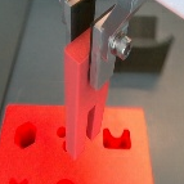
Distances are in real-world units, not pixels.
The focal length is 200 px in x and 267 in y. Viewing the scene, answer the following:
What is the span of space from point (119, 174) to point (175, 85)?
0.223m

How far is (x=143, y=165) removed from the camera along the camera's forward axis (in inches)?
11.53

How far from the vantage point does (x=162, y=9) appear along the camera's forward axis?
558 millimetres

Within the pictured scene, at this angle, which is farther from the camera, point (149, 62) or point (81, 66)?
point (149, 62)

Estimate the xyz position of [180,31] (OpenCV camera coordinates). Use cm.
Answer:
(21.7, -11.1, 51.8)

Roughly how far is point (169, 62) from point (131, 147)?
22.5cm

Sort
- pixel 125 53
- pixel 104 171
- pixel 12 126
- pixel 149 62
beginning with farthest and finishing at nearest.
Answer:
1. pixel 149 62
2. pixel 12 126
3. pixel 104 171
4. pixel 125 53

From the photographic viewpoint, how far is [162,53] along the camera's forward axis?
1.350ft

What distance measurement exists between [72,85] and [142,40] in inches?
14.74

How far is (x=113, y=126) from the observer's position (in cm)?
32.1

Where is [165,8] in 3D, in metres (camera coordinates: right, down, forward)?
(0.195, -0.167, 0.562)

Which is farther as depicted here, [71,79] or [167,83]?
[167,83]

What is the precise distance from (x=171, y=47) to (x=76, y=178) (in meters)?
0.341

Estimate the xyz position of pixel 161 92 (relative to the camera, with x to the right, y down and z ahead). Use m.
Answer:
(0.141, 0.001, 0.424)

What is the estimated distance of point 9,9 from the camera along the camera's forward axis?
0.477 meters

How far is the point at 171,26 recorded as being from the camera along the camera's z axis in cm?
52.6

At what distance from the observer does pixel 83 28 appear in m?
0.143

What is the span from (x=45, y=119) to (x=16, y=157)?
0.212ft

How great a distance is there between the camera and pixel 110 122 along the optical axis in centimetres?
32.4

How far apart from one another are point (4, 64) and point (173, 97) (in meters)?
0.353

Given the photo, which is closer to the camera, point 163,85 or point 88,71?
point 88,71

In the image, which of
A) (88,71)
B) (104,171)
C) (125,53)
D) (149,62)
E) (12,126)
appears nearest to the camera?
(125,53)

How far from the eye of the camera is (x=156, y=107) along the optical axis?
405 mm
